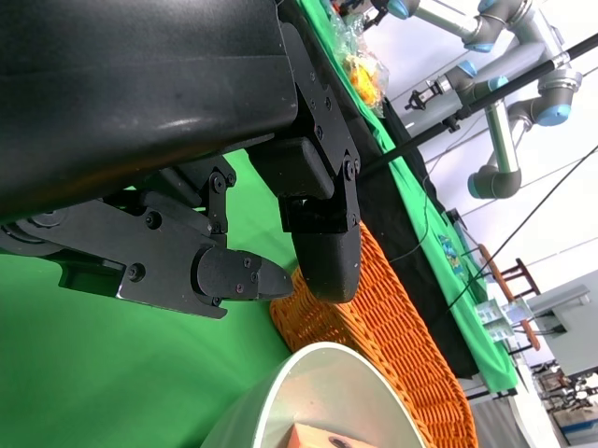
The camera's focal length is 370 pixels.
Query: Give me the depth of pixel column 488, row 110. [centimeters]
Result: 130.2 cm
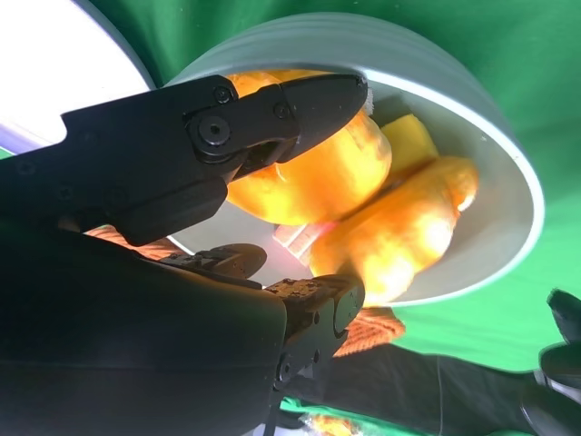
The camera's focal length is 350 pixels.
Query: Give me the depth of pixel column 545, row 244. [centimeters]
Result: 30.8 cm
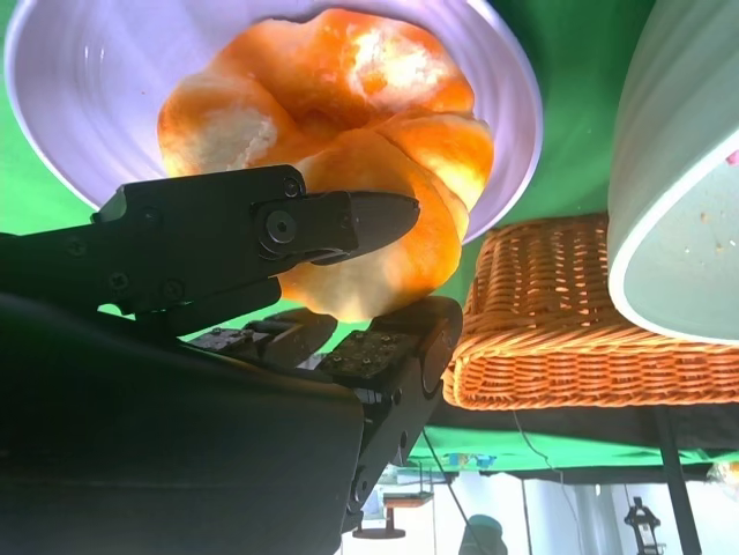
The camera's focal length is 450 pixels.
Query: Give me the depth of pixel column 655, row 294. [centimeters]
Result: 15.1 cm
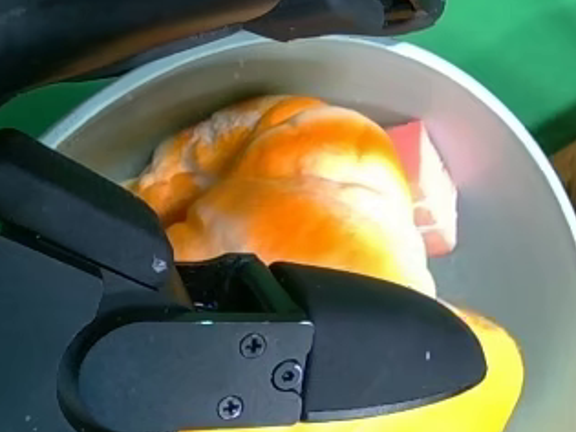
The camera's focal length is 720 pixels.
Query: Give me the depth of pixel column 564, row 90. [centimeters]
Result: 34.6 cm
